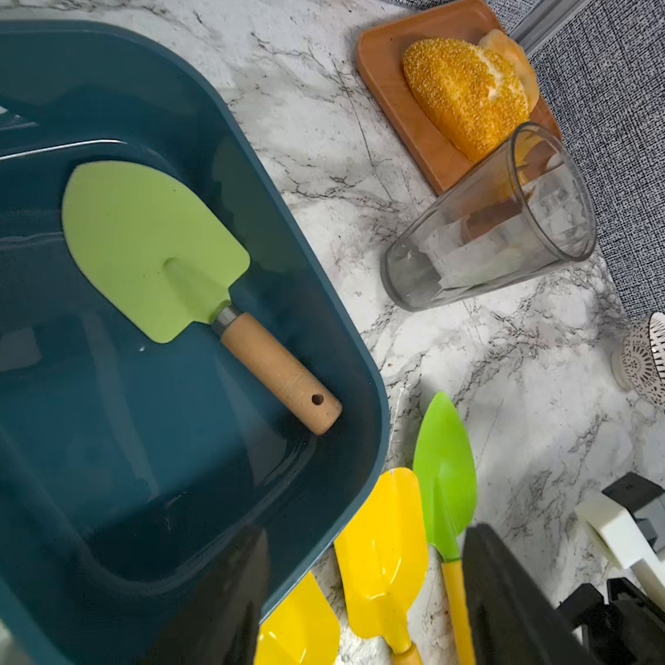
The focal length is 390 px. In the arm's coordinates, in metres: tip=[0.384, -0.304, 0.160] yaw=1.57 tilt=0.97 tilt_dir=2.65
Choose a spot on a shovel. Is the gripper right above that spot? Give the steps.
Shovel: pixel (149, 244)
Spot straight below the gripper: (205, 503)
Error right in the image ~ -0.047 m
Error up in the image ~ 0.126 m
Image right, in the arm's axes = (cos(yaw), sin(yaw)) = (cos(1.57), sin(1.57)) = (0.001, 1.000)
Image up, in the arm's axes = (-sin(yaw), cos(yaw)) = (-1.000, 0.001)
Move = error right * image right + error up * image up = -0.047 * (0.001, 1.000) + 0.126 * (-1.000, 0.001) = (-0.126, -0.047) m
Target = tip + move = (0.384, -0.304) + (-0.126, -0.047) = (0.258, -0.351) m
Length of the move = sqrt((-0.126)**2 + (-0.047)**2) = 0.134 m
Lined up (within 0.02 m)? 0.134 >= 0.02, so no
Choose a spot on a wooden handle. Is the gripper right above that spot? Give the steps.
Wooden handle: pixel (247, 338)
Spot straight below the gripper: (205, 503)
Error right in the image ~ 0.008 m
Error up in the image ~ 0.080 m
Image right, in the arm's axes = (cos(yaw), sin(yaw)) = (cos(1.57), sin(1.57)) = (0.001, 1.000)
Image up, in the arm's axes = (-sin(yaw), cos(yaw)) = (-1.000, 0.001)
Move = error right * image right + error up * image up = 0.008 * (0.001, 1.000) + 0.080 * (-1.000, 0.001) = (-0.080, 0.008) m
Target = tip + move = (0.384, -0.304) + (-0.080, 0.008) = (0.304, -0.296) m
Length of the move = sqrt((-0.080)**2 + 0.008**2) = 0.080 m
Lined up (within 0.02 m)? 0.080 >= 0.02, so no
